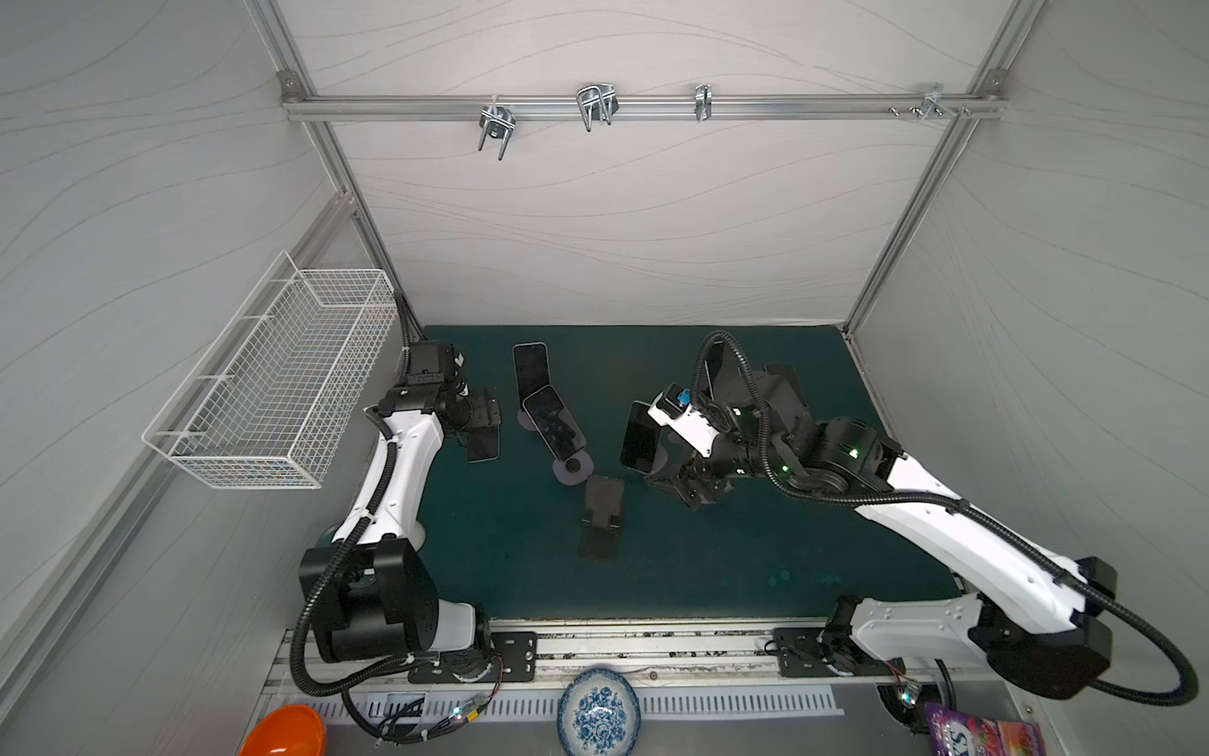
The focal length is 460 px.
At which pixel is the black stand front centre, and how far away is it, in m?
(602, 545), 0.871 m
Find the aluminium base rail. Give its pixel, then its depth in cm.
(866, 650), 62.9 cm
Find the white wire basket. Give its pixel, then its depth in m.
(267, 404), 0.692 m
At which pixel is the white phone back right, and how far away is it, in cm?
(728, 390), 51.3 cm
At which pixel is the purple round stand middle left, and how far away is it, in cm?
(577, 469), 97.5 cm
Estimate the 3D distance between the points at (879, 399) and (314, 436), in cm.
119.6
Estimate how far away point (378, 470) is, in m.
0.490
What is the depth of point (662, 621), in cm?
80.0
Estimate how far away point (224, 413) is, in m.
0.625
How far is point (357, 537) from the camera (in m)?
0.428
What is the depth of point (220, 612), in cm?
65.1
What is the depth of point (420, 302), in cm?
120.0
